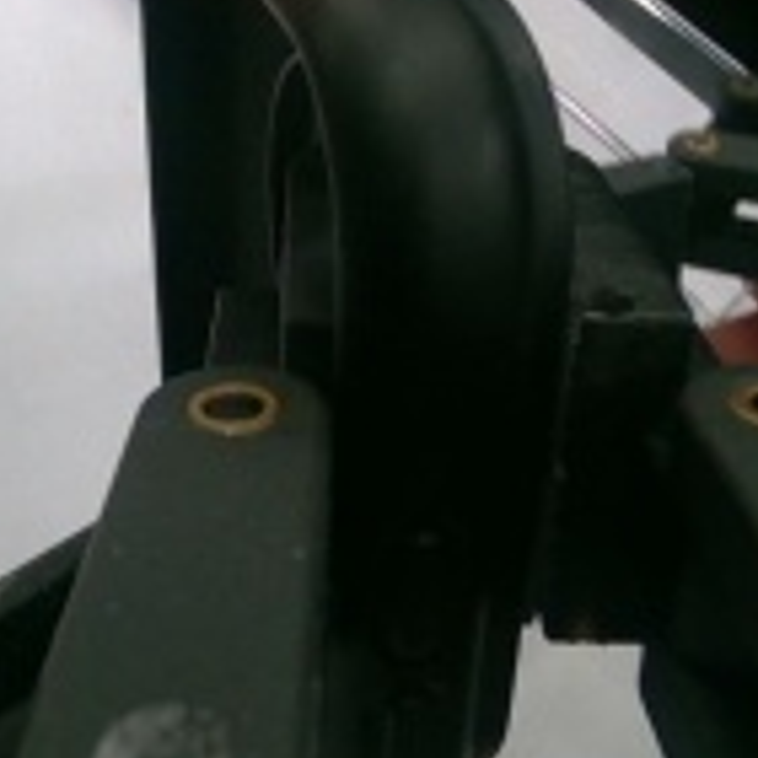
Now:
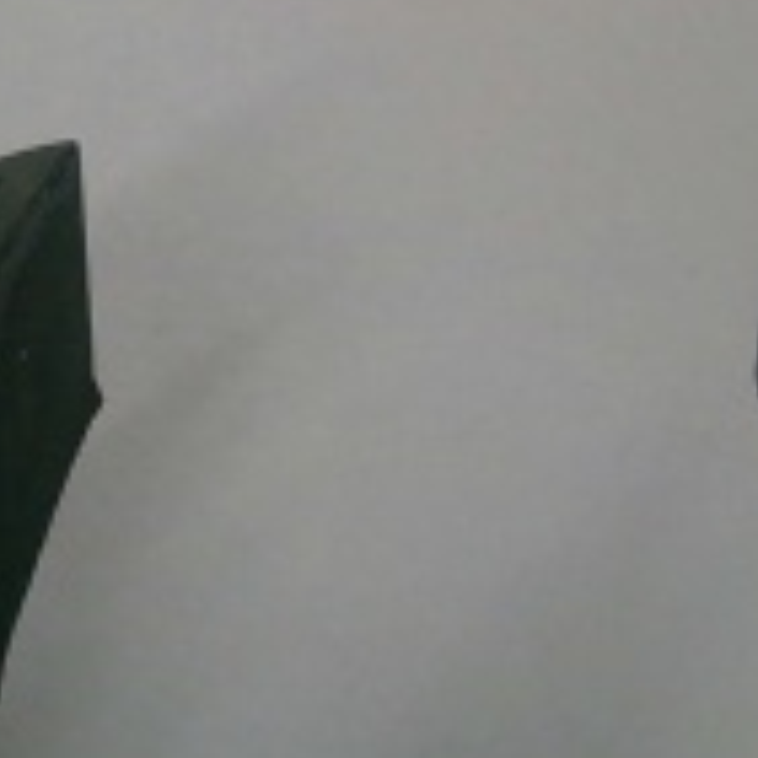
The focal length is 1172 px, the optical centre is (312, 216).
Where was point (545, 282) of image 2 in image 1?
out of view
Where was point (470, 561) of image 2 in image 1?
out of view
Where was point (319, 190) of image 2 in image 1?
out of view
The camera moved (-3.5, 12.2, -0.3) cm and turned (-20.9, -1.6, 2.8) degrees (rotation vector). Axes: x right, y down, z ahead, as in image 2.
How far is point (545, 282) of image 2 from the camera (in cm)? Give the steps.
Same point in image 1: out of view, so can't triangulate
Depth ≈ 18.8 cm
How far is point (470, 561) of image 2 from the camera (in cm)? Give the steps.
Same point in image 1: out of view, so can't triangulate
Depth ≈ 16.2 cm
